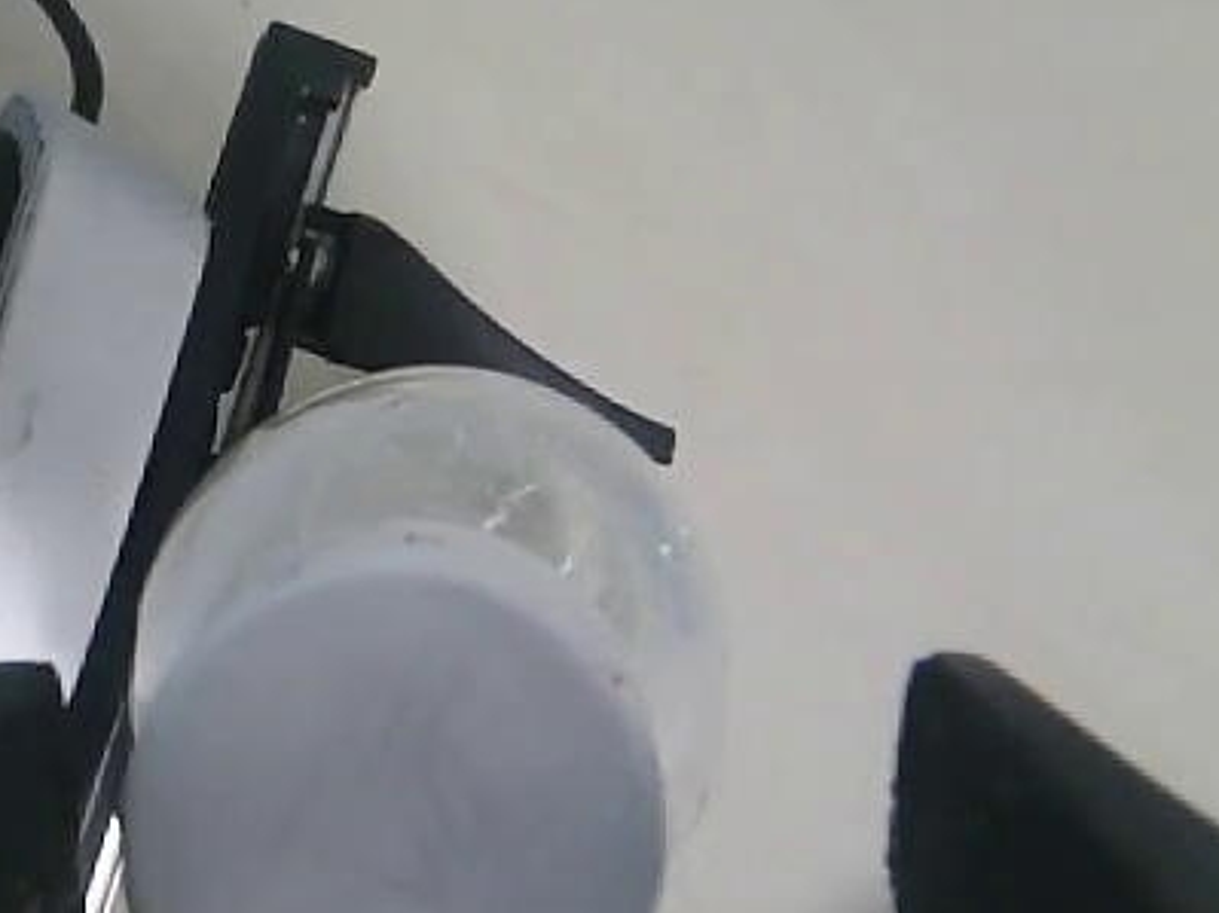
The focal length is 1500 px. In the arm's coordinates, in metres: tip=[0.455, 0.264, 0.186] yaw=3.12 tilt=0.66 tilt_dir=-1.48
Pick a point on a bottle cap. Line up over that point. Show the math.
Bottle cap: pixel (407, 856)
Where the gripper would land: (493, 769)
Gap right in the picture ~ -0.006 m
Gap up in the picture ~ -0.007 m
Picture right, in the arm's axes = (cos(yaw), sin(yaw)) = (cos(3.12), sin(3.12)) = (-1.000, 0.022)
Picture up, in the arm's axes = (-sin(yaw), cos(yaw)) = (-0.022, -1.000)
Move = gap right * picture right + gap up * picture up = -0.006 * (-1.000, 0.022) + (-0.007) * (-0.022, -1.000) = (0.006, 0.007) m
New position = tip + move = (0.455, 0.264) + (0.006, 0.007) = (0.461, 0.271) m
Distance to move = sqrt(0.006**2 + 0.007**2) = 0.009 m
Lined up before the move (within 0.02 m)? 0.009 < 0.02, so yes
